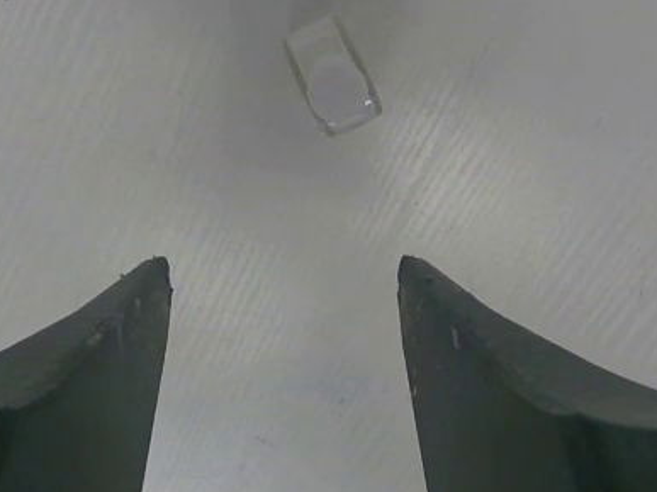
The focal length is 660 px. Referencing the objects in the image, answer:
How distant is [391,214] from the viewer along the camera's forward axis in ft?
0.817

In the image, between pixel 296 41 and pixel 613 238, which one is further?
pixel 613 238

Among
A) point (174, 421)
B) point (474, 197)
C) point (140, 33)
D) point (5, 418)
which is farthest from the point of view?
point (174, 421)

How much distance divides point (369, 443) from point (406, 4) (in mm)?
176

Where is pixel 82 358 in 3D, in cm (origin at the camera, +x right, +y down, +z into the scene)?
(-3.3, 1.5, 8.9)

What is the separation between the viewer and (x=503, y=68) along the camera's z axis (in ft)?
0.759

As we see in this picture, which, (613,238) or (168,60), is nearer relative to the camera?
(168,60)

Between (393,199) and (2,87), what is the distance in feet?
0.483

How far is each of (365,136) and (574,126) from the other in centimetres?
7.5

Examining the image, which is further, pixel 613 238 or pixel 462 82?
pixel 613 238

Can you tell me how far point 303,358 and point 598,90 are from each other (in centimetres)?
14.9

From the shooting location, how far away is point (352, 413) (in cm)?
27.9

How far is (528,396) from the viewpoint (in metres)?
0.079

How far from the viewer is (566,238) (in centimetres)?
25.5

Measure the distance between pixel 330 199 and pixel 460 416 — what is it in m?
0.153

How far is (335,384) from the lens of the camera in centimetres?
27.4

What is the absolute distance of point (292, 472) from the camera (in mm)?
289

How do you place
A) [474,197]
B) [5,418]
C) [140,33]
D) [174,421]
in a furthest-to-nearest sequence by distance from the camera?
1. [174,421]
2. [474,197]
3. [140,33]
4. [5,418]

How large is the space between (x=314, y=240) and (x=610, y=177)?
4.37 inches

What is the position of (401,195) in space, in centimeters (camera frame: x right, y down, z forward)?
(2.7, -1.9, 24.7)

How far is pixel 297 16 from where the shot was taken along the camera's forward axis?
222mm

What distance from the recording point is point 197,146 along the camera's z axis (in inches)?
9.33

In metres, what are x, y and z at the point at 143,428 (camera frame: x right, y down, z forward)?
(-0.034, 0.034, 0.123)
